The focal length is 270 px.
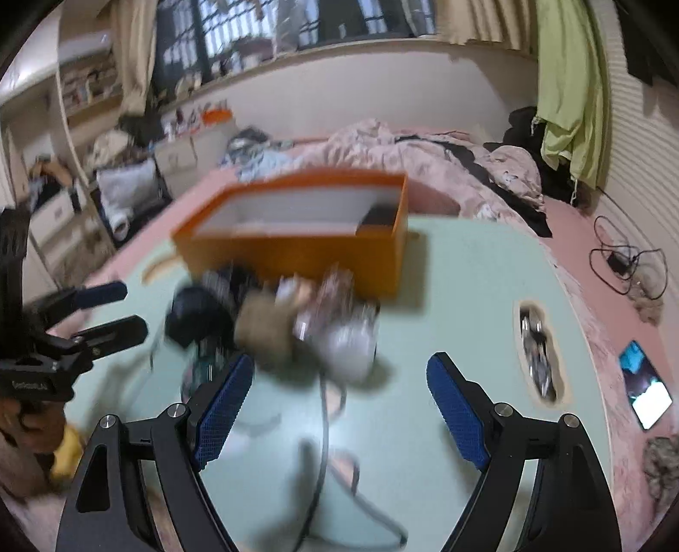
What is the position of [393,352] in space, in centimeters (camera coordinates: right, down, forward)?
(3.7, 5.2, 17.3)

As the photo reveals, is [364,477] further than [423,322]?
No

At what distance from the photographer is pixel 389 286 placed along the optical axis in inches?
7.91

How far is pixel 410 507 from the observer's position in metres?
0.093

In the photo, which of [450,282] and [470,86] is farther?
[470,86]

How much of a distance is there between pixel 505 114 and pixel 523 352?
1.352m

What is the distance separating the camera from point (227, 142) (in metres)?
1.378

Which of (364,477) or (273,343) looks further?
(273,343)

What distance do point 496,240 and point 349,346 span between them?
0.214m

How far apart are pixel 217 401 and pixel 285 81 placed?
159.7cm

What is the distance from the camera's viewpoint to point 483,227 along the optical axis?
27.8 centimetres

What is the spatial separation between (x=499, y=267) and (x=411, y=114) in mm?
1245

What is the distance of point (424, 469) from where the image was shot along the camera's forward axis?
109 mm

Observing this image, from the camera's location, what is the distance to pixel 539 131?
0.667 m

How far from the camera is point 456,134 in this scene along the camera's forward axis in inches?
42.31

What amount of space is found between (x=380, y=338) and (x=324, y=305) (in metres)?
0.051

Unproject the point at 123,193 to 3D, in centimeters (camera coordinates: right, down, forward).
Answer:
(-130.1, -51.1, 114.6)

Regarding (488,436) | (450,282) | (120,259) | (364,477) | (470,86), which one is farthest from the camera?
(470,86)

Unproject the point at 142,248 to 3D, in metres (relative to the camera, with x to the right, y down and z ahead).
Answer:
(-0.701, -0.105, 0.752)

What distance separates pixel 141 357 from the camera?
0.636ft

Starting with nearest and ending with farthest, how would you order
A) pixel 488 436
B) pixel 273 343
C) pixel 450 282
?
pixel 488 436
pixel 273 343
pixel 450 282

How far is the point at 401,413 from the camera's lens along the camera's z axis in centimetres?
13.8

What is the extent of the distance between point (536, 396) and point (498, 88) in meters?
1.392
